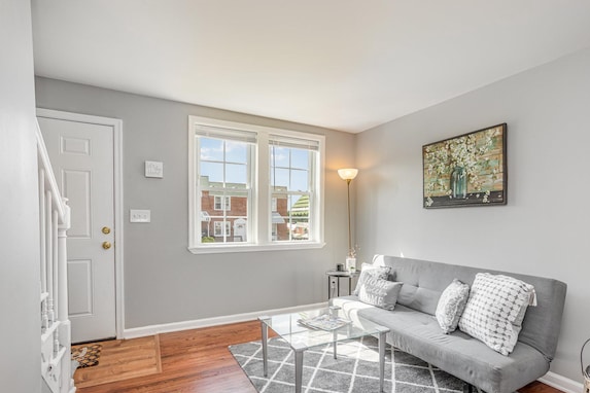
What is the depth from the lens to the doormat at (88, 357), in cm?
280.3
